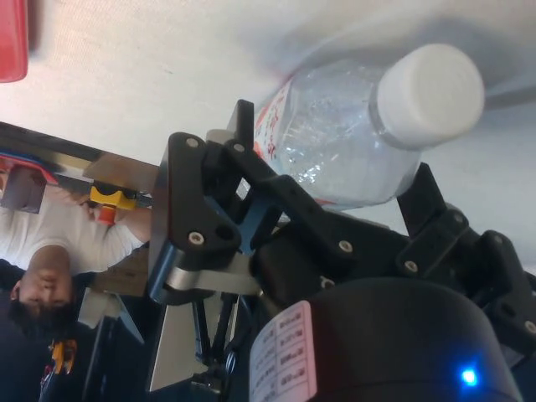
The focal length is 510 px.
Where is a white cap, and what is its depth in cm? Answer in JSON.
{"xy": [430, 94], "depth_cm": 16.3}
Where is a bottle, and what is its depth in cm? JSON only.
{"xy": [348, 127], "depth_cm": 19.8}
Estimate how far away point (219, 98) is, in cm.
30.9
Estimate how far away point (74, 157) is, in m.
1.100
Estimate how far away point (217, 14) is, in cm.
21.1
